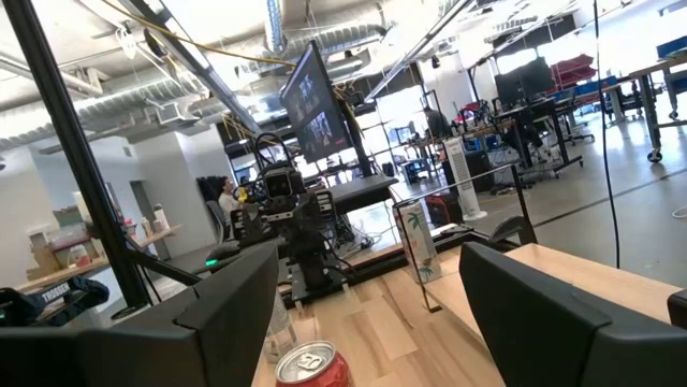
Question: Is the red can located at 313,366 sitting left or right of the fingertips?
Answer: I'd say left.

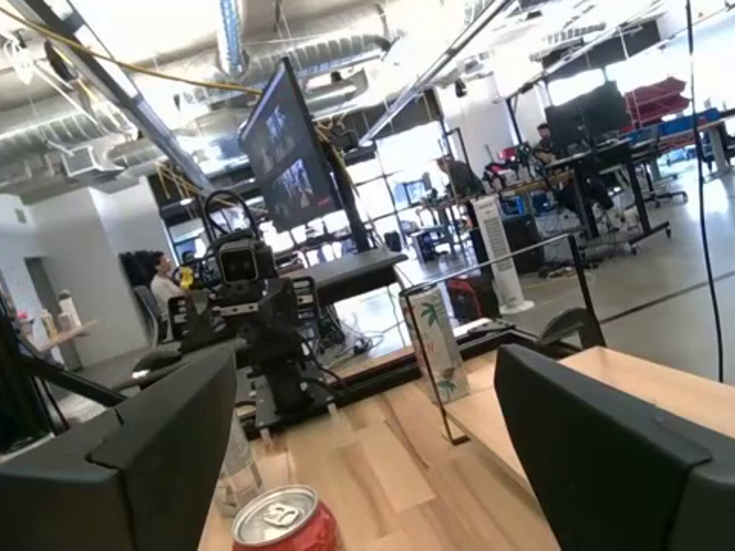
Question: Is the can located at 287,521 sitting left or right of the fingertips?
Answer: I'd say left.

